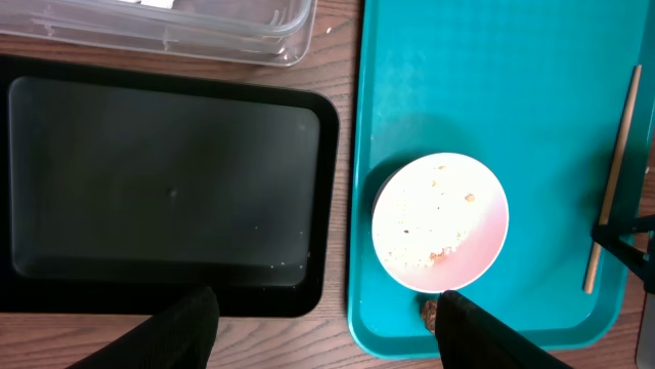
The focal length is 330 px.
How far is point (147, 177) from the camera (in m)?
0.280
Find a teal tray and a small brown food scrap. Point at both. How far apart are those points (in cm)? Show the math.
Teal tray: pixel (494, 77), depth ≈ 31.3 cm
Small brown food scrap: pixel (428, 309), depth ≈ 32.2 cm
Offset in the image plane ≈ 23.0 cm
Depth offset = 32.2 − 31.3 = 0.9 cm
Total distance = √(offset in the image plane² + depth offset²) = √(23.0² + 0.9²) = 23.0 cm
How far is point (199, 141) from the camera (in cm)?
28.2
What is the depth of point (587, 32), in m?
0.320
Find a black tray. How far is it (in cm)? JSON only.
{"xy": [169, 169], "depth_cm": 28.2}
